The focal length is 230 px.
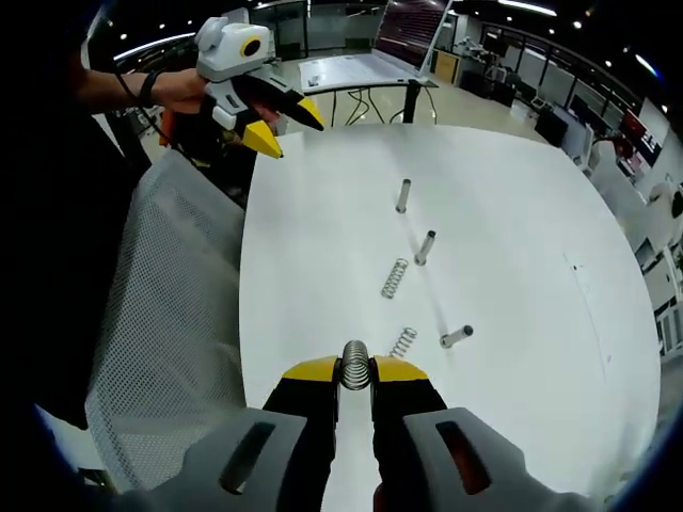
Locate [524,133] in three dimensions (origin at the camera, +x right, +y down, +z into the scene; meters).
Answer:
(2.730, -1.992, 2.326)

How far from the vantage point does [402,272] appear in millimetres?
282

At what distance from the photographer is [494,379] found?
0.674 feet

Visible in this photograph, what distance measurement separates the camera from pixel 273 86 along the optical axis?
0.201m

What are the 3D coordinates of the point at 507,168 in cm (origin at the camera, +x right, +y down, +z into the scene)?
(38.8, -23.0, 42.6)

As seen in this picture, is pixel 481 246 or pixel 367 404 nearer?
pixel 367 404

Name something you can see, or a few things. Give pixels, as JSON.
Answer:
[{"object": "mesh chair", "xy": [171, 320]}]

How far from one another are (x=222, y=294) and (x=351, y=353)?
0.255 m

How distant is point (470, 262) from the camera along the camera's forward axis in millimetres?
289

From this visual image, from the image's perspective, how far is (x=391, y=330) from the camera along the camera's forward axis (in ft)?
0.805

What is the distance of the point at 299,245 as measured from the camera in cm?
30.5

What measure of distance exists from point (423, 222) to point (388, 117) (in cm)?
237.0

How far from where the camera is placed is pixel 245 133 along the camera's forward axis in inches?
6.98

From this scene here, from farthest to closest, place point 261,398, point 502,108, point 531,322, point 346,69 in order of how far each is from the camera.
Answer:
1. point 502,108
2. point 346,69
3. point 531,322
4. point 261,398

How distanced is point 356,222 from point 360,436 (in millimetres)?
279

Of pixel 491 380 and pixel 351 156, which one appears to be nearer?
pixel 491 380

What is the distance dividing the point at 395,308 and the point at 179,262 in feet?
0.925

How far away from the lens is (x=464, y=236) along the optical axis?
0.313 metres
